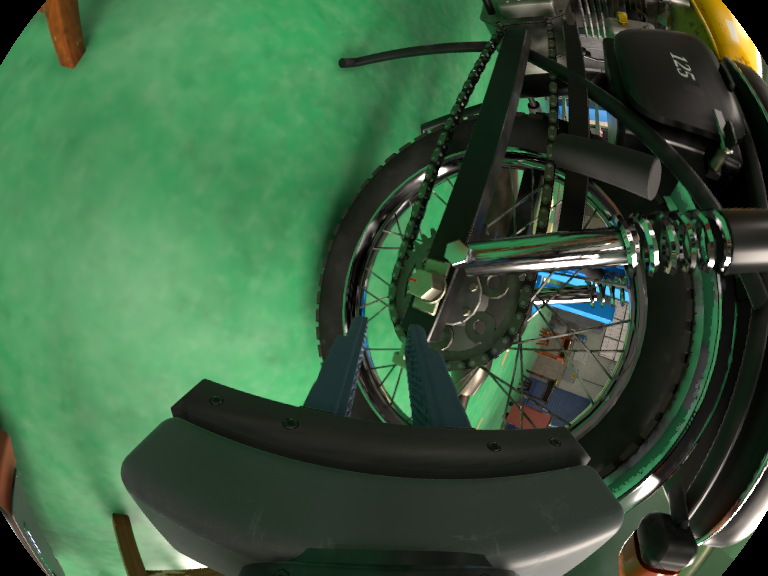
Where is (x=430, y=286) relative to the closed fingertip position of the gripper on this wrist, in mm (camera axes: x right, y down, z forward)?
(37, -38, 16)

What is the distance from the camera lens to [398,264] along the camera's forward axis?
32.4 cm

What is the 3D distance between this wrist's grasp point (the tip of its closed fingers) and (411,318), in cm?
5.6

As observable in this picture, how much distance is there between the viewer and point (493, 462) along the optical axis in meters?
0.06

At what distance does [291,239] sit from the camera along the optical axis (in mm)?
451

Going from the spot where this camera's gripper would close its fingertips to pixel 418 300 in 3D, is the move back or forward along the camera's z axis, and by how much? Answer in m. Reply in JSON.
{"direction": "forward", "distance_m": 0.046}

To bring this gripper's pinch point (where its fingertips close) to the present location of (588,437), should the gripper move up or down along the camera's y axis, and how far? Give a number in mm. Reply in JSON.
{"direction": "down", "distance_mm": 127}

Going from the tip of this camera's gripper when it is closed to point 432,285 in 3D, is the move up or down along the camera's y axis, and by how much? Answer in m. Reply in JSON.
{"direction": "up", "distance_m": 0.038}

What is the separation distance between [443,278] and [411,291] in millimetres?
31

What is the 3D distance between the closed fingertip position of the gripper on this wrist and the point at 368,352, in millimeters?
264

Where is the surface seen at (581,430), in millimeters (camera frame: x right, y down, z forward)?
(220, 159, 211)

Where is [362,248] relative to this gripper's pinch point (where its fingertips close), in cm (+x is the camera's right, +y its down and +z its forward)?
(-3.9, -10.5, 25.5)

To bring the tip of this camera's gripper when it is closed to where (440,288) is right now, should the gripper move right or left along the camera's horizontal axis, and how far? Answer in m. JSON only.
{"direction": "right", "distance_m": 0.048}

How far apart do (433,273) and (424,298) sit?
0.02 metres

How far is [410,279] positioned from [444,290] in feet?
0.10

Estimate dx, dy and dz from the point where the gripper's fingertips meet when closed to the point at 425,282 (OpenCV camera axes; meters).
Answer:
(0.033, -0.041, 0.019)

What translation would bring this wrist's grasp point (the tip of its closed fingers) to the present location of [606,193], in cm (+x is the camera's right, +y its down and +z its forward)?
(26.0, -14.8, 1.9)

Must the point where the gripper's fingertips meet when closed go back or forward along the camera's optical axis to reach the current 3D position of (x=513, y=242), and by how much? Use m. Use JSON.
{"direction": "back", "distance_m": 0.021}

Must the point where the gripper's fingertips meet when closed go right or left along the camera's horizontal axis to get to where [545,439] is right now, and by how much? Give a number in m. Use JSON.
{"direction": "right", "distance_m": 0.051}

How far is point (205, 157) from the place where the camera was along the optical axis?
29.6 cm
